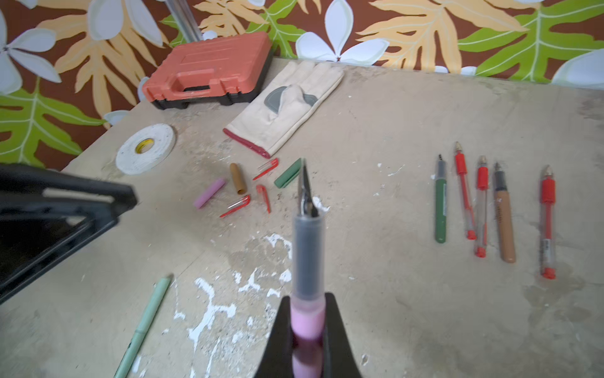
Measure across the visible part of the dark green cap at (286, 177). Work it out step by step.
Actual size ≈ 5.2 cm
Opposite edges: (276, 187), (301, 163)
Size in the image = sqrt((301 - 276)^2 + (187 - 163)^2) = 35 px
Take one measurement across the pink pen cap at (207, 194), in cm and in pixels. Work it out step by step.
Actual size ≈ 6.0 cm
Opposite edges: (196, 206), (224, 178)
Size in the image = sqrt((224 - 196)^2 + (206 - 178)^2) = 40 px
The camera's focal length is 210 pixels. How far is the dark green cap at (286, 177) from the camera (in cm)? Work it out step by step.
Distance from the camera = focal length * actual size / size in the image = 210 * 5.2 / 35 = 31.2 cm
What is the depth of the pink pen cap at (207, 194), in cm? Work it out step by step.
Distance from the camera = focal length * actual size / size in the image = 210 * 6.0 / 40 = 31.5 cm
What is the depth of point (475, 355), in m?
0.19
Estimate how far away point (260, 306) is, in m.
0.25
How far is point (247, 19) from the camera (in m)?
0.55
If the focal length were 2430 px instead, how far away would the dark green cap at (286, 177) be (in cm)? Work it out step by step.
Distance from the camera = focal length * actual size / size in the image = 2430 * 5.2 / 35 = 361.0 cm
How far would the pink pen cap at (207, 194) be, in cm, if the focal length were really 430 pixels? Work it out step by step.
Distance from the camera = focal length * actual size / size in the image = 430 * 6.0 / 40 = 64.5 cm
